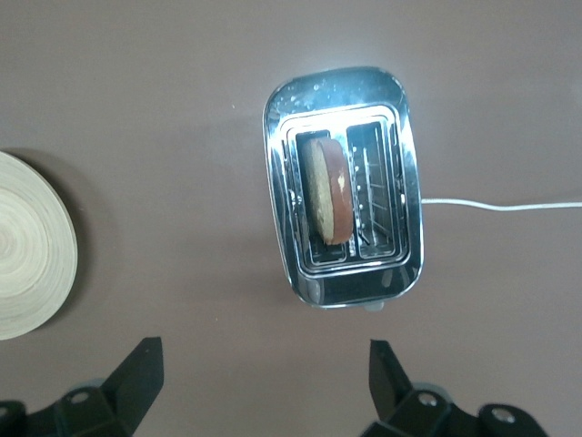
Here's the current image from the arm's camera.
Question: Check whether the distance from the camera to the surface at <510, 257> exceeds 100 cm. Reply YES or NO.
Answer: NO

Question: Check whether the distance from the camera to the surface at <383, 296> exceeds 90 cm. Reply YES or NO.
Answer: NO

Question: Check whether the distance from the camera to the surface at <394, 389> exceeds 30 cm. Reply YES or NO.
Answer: NO

